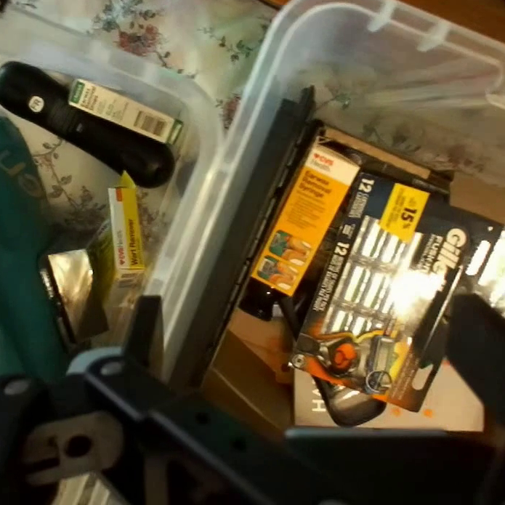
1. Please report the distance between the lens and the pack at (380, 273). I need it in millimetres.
492mm.
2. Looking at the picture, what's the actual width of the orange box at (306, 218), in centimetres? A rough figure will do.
5cm.
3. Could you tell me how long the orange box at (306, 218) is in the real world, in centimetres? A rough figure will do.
13cm.
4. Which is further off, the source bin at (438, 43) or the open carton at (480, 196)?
The open carton.
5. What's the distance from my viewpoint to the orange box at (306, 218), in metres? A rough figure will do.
0.47m.
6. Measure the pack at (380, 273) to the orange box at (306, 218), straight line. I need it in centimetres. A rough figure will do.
9cm.
